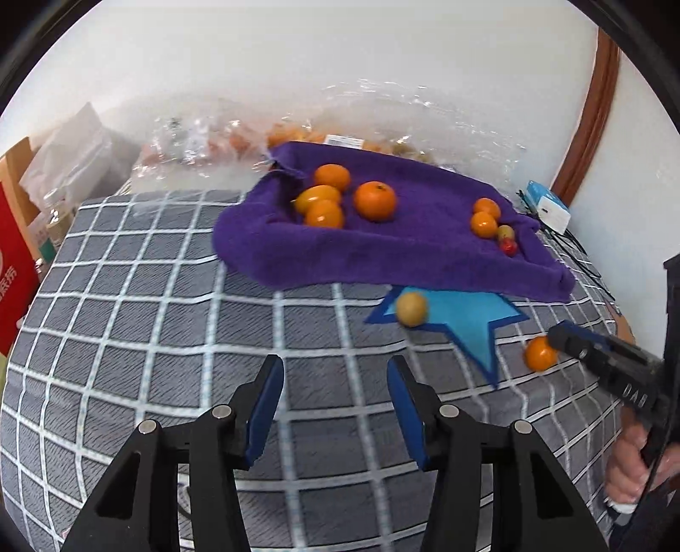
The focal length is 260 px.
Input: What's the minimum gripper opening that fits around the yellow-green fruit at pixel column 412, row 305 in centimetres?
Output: 2.3
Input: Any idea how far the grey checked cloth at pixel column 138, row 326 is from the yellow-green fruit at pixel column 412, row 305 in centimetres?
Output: 18.9
